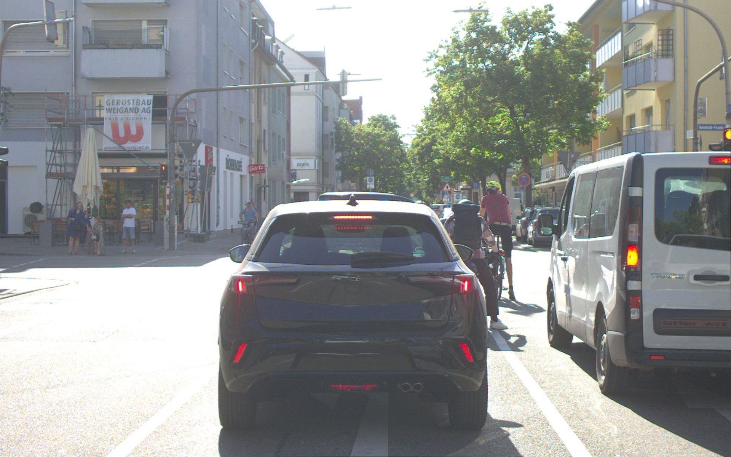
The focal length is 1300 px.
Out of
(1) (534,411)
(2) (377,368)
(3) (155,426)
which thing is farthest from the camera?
(1) (534,411)

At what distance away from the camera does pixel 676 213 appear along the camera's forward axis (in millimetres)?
9755

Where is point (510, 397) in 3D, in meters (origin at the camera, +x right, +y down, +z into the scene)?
(1.16, 1.36, 10.32)

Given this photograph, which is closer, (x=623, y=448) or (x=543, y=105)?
(x=623, y=448)

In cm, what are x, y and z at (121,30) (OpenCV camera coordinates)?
(-948, -753, 5112)

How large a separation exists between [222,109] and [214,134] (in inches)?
87.5

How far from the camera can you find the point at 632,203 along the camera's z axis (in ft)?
32.1

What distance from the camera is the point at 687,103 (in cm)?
5040

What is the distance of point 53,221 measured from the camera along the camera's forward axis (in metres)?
45.1

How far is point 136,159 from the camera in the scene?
167 feet

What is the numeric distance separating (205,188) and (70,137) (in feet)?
18.6

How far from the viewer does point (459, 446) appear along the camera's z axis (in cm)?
825

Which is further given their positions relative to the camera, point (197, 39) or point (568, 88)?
point (568, 88)

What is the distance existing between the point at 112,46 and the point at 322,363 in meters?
43.3

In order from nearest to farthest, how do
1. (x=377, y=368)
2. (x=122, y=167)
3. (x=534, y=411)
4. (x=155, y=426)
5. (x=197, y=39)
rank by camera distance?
(x=377, y=368)
(x=155, y=426)
(x=534, y=411)
(x=197, y=39)
(x=122, y=167)

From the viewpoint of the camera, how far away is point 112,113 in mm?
51194

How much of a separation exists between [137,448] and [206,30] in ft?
144

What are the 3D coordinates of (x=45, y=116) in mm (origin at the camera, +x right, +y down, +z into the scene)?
(-12478, -4183, 51220)

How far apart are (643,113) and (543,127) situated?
15.9 feet

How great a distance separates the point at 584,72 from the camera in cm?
6020

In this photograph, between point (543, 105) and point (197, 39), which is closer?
point (197, 39)

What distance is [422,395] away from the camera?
8.33 meters

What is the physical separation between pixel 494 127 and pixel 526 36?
15.6 ft
